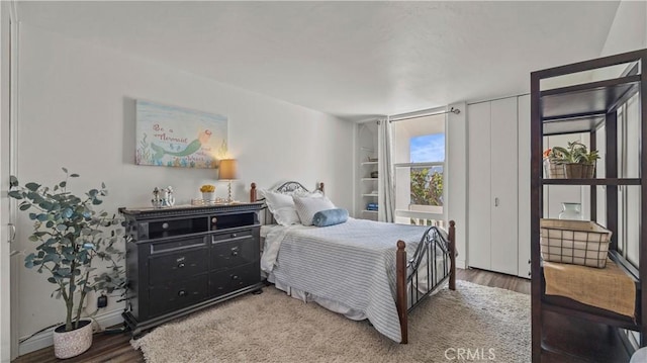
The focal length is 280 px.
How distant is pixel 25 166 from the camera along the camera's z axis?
2.09 metres

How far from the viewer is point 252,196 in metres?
3.57

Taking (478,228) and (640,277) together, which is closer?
(640,277)

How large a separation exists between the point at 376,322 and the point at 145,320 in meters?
1.88

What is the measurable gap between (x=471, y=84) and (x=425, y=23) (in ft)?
5.47

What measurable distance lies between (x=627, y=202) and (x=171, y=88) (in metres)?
3.76

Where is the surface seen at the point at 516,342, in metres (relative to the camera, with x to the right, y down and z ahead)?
(1.49, 1.25, 2.15)

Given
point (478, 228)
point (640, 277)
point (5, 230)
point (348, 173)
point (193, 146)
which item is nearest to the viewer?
point (640, 277)

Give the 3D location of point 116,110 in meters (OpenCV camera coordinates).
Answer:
(-1.89, -0.65, 2.53)

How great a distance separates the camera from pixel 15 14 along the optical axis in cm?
195

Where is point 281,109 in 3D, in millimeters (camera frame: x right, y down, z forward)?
(-612, -1047, 4035)

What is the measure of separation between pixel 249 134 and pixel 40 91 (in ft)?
6.29

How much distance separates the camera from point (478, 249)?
4.01 m

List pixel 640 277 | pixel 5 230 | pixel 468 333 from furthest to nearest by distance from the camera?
1. pixel 468 333
2. pixel 5 230
3. pixel 640 277

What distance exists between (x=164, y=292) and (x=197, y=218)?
71cm

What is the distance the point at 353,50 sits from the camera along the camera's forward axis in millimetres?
2428

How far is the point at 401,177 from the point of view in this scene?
497 centimetres

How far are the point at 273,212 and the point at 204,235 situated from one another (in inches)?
39.2

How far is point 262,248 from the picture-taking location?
3.39 meters

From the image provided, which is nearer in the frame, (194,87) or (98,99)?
(98,99)

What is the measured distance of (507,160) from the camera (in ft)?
12.4

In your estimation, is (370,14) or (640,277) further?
(370,14)

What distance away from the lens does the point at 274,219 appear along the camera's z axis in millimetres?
3766
